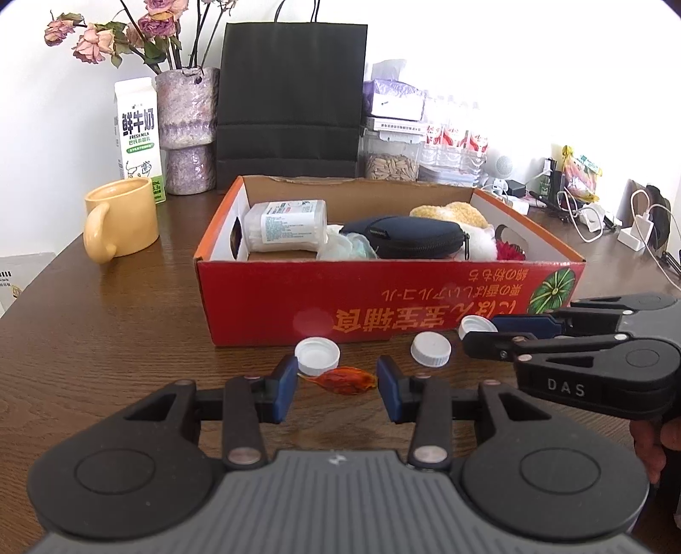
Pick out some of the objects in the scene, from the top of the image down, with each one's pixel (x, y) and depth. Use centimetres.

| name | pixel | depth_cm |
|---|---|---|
| black paper bag | [290, 94] | 47.0 |
| gray flower vase | [187, 98] | 42.8 |
| purple tissue pack | [394, 99] | 47.3 |
| clear plastic bottle | [433, 116] | 59.0 |
| milk carton | [136, 122] | 39.4 |
| clear plastic bottle | [477, 140] | 60.9 |
| clear plastic bottle | [453, 140] | 60.3 |
| yellow mug | [121, 220] | 29.8 |
| plush toy | [482, 246] | 26.3 |
| red cardboard box | [272, 298] | 19.5 |
| white bottle cap | [472, 323] | 21.1 |
| white bottle cap | [429, 349] | 21.7 |
| white bottle cap | [315, 356] | 20.4 |

